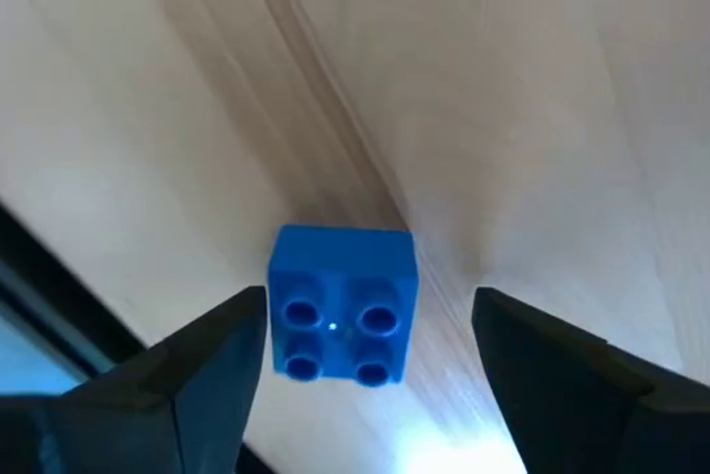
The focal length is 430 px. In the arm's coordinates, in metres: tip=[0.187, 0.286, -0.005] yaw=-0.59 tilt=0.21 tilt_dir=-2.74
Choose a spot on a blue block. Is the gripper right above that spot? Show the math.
Blue block: pixel (342, 270)
Spot straight below the gripper: (373, 306)
Gap right in the picture ≈ -0.006 m
Gap up in the picture ≈ 0.019 m
Picture right, in the arm's axes = (cos(yaw), sin(yaw)) = (cos(-0.59), sin(-0.59)) = (0.831, -0.556)
Picture up, in the arm's axes = (-sin(yaw), cos(yaw)) = (0.556, 0.831)
Move = gap right × picture right + gap up × picture up = -0.006 × (0.831, -0.556) + 0.019 × (0.556, 0.831) = (0.006, 0.019) m
Goal = tip + move = (0.187, 0.286) + (0.006, 0.019) = (0.193, 0.305) m
Distance to move = √(0.006² + 0.019²) = 0.01992 m
Lined up (within 0.02 m)? 0.01992 < 0.02, so yes
